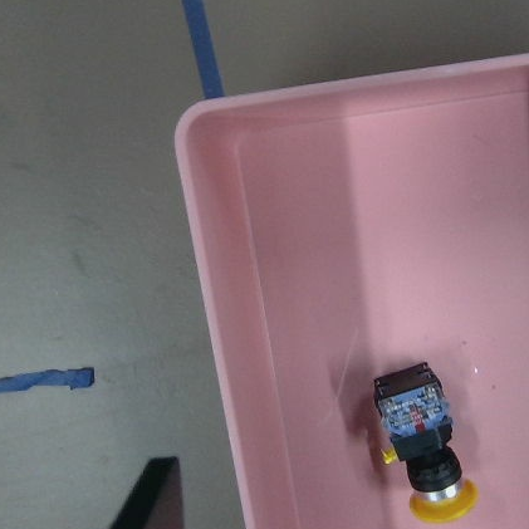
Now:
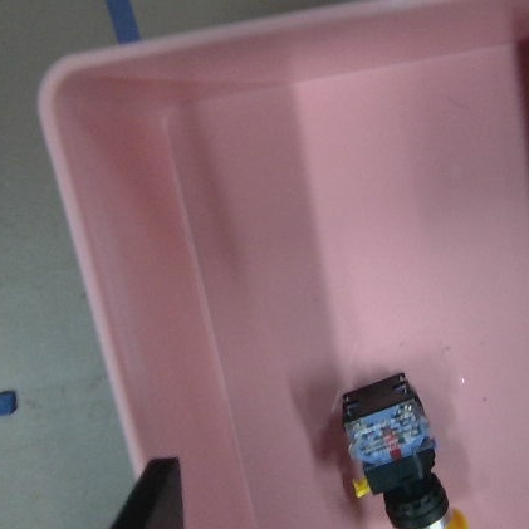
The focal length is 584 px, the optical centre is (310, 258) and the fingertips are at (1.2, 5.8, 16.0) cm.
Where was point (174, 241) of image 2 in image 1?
[240, 245]
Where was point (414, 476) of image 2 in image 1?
[434, 447]
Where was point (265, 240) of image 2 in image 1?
[314, 246]
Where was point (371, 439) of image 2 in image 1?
[400, 414]
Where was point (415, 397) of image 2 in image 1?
[437, 380]
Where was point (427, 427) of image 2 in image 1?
[447, 406]
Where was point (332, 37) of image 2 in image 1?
[388, 88]
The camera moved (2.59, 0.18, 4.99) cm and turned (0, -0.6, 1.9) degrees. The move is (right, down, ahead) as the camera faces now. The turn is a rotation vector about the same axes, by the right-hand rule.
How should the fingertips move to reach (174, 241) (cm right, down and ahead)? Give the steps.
Match in image 1: (240, 245)
Lens distortion: small
Corrected for the turn = (240, 245) rotated by (0, 0.6, -1.9) degrees = (246, 247)
Disparity in x = 246 - 174 = 72 px
Pixels from centre = 246 - 310 = -64 px
Depth = (focal length * move right - pixels from centre * move ahead) / disparity = (584 * 2.59 - (-64) * 4.99) / 72 = (1512.56 - (-319.36)) / 72 = 1831.92 / 72 = 25.4 cm
Right of the camera = (x - centre x) * depth / focal length = (174 - 310) * 25.4 / 584 = -5.9 cm
Down from the camera = (y - centre y) * depth / focal length = (241 - 258) * 25.4 / 584 = -0.7 cm
From the fingertips = (right, down, depth) - fingertips = (-5.9, -0.7, 25.4) - (1.2, 5.8, 16.0) = (-7.1, -6.5, 9.4) cm
Between the fingers? no
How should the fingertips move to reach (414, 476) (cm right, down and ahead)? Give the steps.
Match in image 1: (434, 447)
Lens distortion: small
Corrected for the turn = (434, 447) rotated by (0, 0.6, -1.9) degrees = (447, 443)
Disparity in x = 447 - 414 = 33 px
Pixels from centre = 447 - 310 = 137 px
Depth = (focal length * move right - pixels from centre * move ahead) / disparity = (584 * 2.59 - 137 * 4.99) / 33 = (1512.56 - 683.63) / 33 = 828.93 / 33 = 25.1 cm
Right of the camera = (x - centre x) * depth / focal length = (414 - 310) * 25.1 / 584 = 4.5 cm
Down from the camera = (y - centre y) * depth / focal length = (476 - 258) * 25.1 / 584 = 9.4 cm
From the fingertips = (right, down, depth) - fingertips = (4.5, 9.4, 25.1) - (1.2, 5.8, 16.0) = (3.3, 3.6, 9.1) cm
Between the fingers? no
